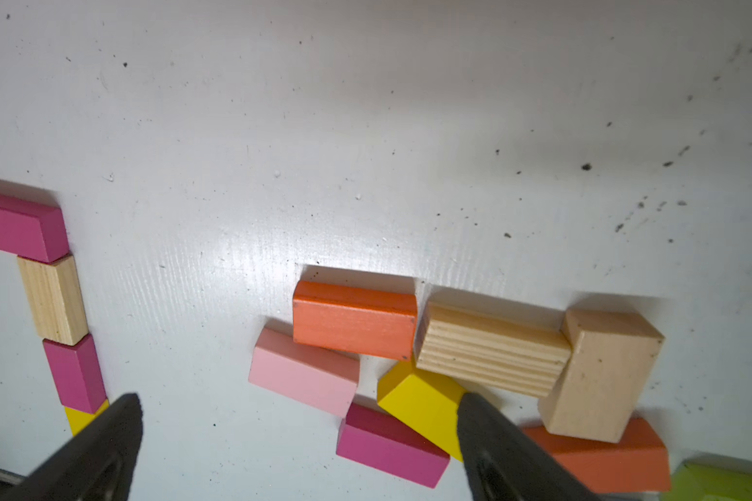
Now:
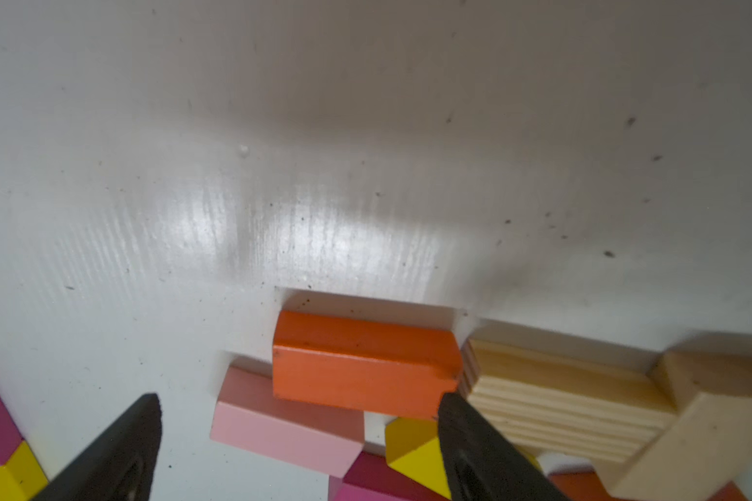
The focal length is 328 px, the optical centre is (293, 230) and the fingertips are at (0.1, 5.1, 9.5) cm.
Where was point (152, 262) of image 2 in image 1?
[217, 247]
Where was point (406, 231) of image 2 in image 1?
[377, 223]
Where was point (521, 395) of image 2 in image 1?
[461, 335]
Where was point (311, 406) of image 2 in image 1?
[321, 350]
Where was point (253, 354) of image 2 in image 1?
[280, 316]
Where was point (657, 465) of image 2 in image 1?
[573, 399]
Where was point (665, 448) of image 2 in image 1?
[573, 381]
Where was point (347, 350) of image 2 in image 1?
[345, 302]
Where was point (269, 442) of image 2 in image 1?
[290, 383]
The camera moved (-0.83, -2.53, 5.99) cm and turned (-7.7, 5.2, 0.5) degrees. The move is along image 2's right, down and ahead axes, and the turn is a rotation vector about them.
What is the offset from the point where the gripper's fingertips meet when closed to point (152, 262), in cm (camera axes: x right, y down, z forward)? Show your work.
Match in image 1: (217, 247)
Lens distortion: small
With the camera's turn undone = (217, 247) rotated by (7.7, -5.2, -0.5) degrees = (185, 203)
Disparity in y = 203 - 262 = -59 px
Pixels from centre = 203 - 230 = -27 px
Depth = (focal length · move down - pixels from centre · move ahead) / disparity = (328 · (-2.53) - (-27) · 5.99) / (-59) = (-829.84 - (-161.73)) / (-59) = -668.11 / (-59) = 11.3 cm
Right of the camera = (x - centre x) · depth / focal length = (152 - 293) · 11.3 / 328 = -4.9 cm
Down from the camera = (y - centre y) · depth / focal length = (262 - 230) · 11.3 / 328 = 1.1 cm
Offset = (right, down, depth) - fingertips = (-4.9, 1.1, 11.3) - (0.1, 5.1, 9.5) = (-5.0, -4.0, 1.8) cm
Would closing now pinch that exact spot? no
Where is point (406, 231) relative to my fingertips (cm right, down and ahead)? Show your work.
Match in image 1: (377, 223)
Lens distortion: small
With the camera's turn undone = (377, 223) rotated by (7.7, -5.2, -0.5) degrees = (346, 178)
Disparity in x = 346 - 406 = -60 px
Pixels from centre = 346 - 293 = 53 px
Depth = (focal length · move right - pixels from centre · move ahead) / disparity = (328 · (-0.83) - 53 · 5.99) / (-60) = (-272.24 - 317.47) / (-60) = -589.71 / (-60) = 9.8 cm
Right of the camera = (x - centre x) · depth / focal length = (406 - 293) · 9.8 / 328 = 3.4 cm
Down from the camera = (y - centre y) · depth / focal length = (231 - 230) · 9.8 / 328 = 0.0 cm
Offset = (right, down, depth) - fingertips = (3.4, 0.0, 9.8) - (0.1, 5.1, 9.5) = (3.3, -5.1, 0.3) cm
Would closing now pinch that exact spot? no
